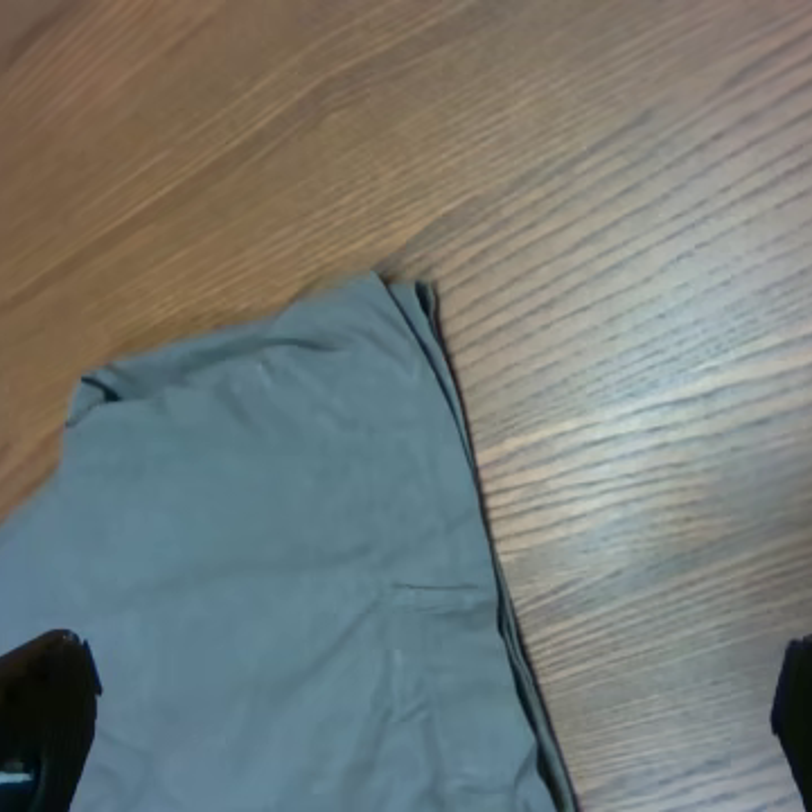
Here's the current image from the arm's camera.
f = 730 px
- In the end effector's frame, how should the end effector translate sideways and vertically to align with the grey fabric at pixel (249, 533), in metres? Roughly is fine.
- Left 0.11 m and down 0.17 m
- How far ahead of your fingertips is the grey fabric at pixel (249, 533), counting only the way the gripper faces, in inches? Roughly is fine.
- About 11 in
